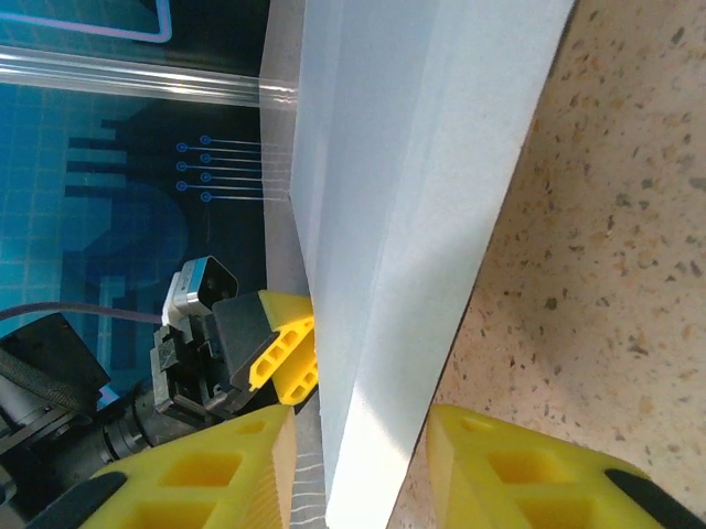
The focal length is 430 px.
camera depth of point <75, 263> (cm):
64.3
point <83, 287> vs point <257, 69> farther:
point <257, 69>
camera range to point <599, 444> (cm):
9.4
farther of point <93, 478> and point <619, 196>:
point <619, 196>
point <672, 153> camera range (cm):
7.8
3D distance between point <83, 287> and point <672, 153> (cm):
72.7
